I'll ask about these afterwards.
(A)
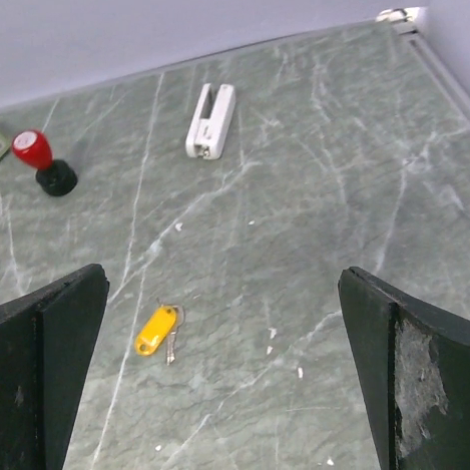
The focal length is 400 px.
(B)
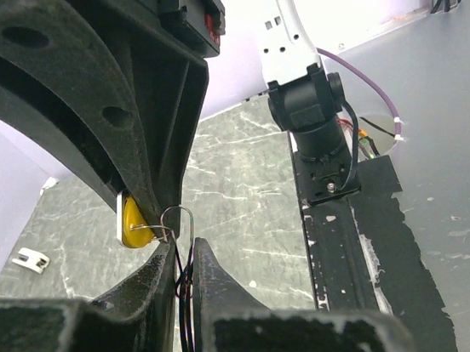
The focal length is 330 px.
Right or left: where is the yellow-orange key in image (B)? left
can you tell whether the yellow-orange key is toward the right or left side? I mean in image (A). left
